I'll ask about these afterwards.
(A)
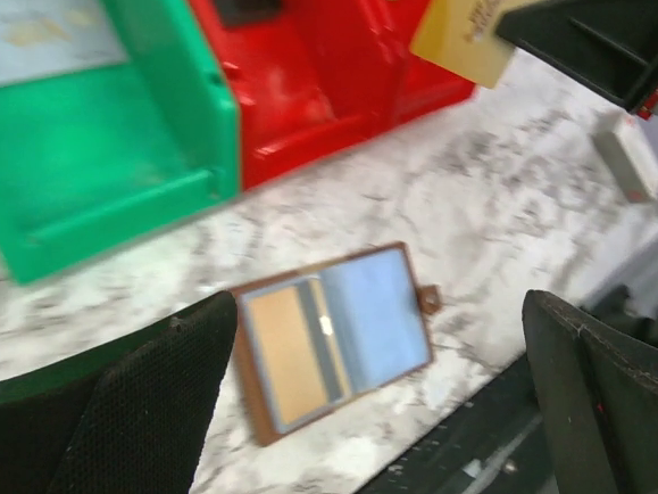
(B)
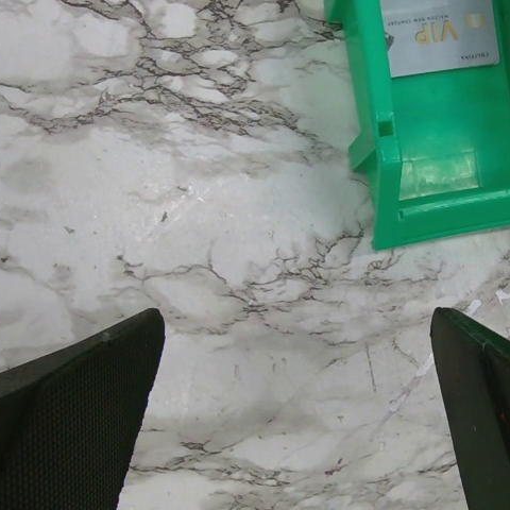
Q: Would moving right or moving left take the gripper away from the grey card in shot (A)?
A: right
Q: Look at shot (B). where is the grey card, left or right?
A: right
